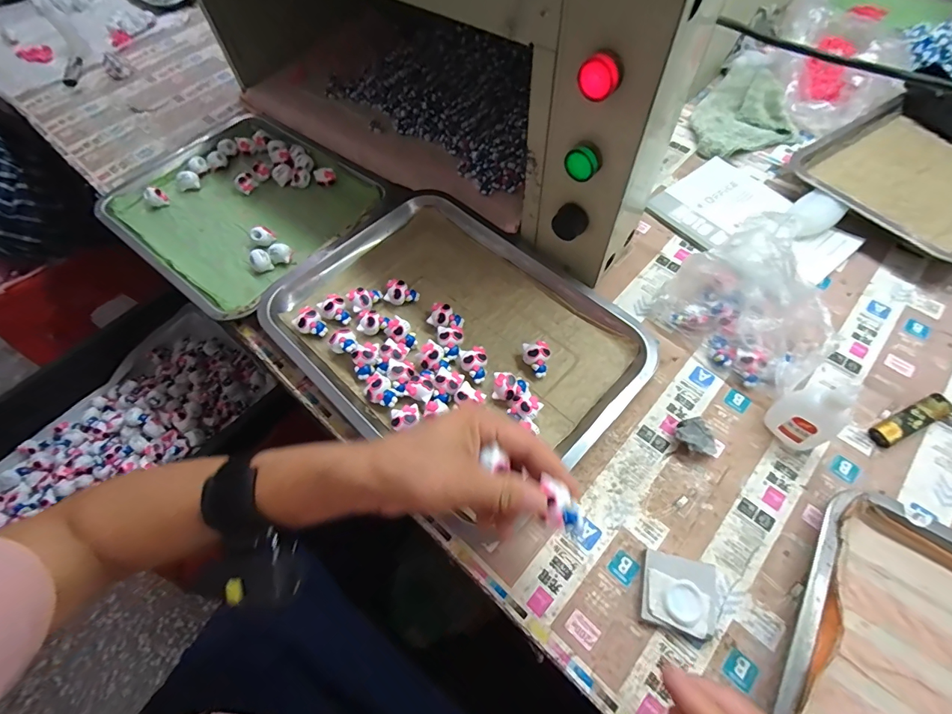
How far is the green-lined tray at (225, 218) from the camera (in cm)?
56.7
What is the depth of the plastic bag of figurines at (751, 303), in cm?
39.2
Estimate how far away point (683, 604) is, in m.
0.308
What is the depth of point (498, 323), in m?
0.418
